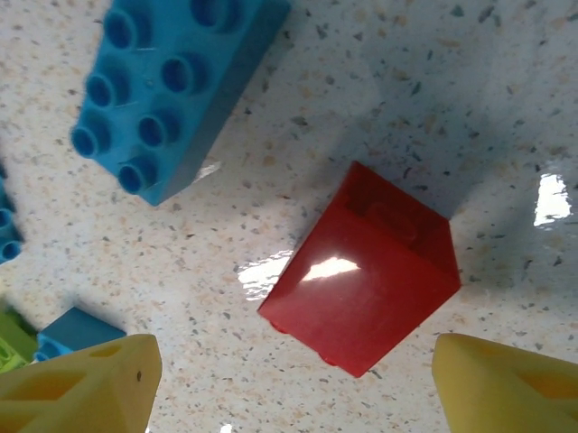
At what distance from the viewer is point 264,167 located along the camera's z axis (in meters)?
0.11

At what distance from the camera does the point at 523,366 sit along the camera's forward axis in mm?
71

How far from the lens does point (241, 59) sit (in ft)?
0.27

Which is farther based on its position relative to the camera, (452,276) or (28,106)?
(28,106)

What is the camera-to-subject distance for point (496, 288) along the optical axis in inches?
4.00

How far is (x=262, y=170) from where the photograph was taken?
0.357 feet

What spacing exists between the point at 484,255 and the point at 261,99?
7.7cm

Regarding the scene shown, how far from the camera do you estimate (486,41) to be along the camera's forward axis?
3.07 inches

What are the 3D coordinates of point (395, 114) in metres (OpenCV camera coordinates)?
(0.027, -0.027, 0.090)

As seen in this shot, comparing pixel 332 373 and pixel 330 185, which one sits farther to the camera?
pixel 332 373

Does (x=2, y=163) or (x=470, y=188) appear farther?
(x=2, y=163)

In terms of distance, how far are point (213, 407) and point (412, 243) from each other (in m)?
0.14

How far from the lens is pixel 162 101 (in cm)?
8.7

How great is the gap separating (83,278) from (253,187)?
102 millimetres

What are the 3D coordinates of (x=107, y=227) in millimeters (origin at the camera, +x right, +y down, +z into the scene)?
(-73, 3, 140)

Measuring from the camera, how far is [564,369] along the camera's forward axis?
0.228 feet

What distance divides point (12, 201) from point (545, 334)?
8.11 inches
